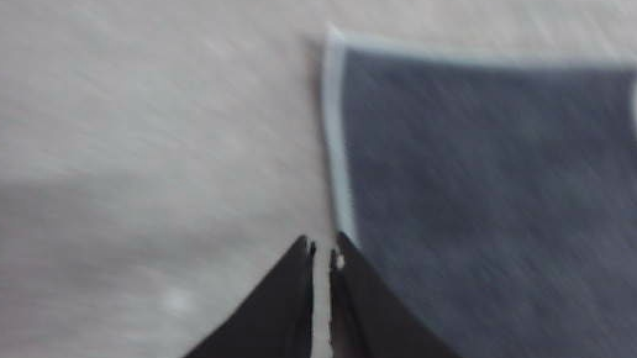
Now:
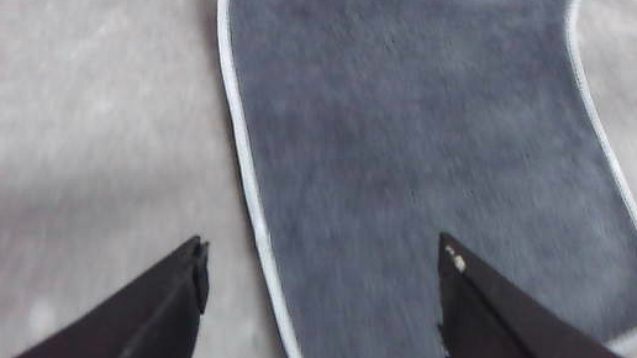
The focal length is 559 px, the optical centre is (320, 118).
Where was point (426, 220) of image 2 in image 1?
[496, 263]
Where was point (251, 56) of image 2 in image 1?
[352, 112]
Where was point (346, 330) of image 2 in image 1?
hidden
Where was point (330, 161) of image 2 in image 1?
[413, 204]
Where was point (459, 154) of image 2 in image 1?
[529, 211]
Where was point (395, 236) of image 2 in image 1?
[467, 274]
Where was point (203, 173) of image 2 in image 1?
[310, 202]
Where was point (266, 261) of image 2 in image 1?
hidden
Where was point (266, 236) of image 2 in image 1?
hidden
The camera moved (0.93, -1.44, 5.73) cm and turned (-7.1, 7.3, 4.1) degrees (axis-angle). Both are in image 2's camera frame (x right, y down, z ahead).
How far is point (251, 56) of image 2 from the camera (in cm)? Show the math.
In image 1: (352, 112)
Lens distortion: small
Without the rotation = (352, 112) rotated by (7.1, -7.3, -4.1) degrees = (278, 42)
Parallax in x = 278 − 251 = 27 px
Pixels from centre = 278 − 320 = -42 px
Depth = (focal length × move right − pixels from centre × move ahead) / parallax = (559 × 0.93 − (-42) × 5.73) / 27 = (519.87 − (-240.66)) / 27 = 760.53 / 27 = 28.2 cm
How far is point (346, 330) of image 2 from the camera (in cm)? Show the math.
In image 1: hidden, so can't triangulate
Depth by eye ≈ 23.8 cm
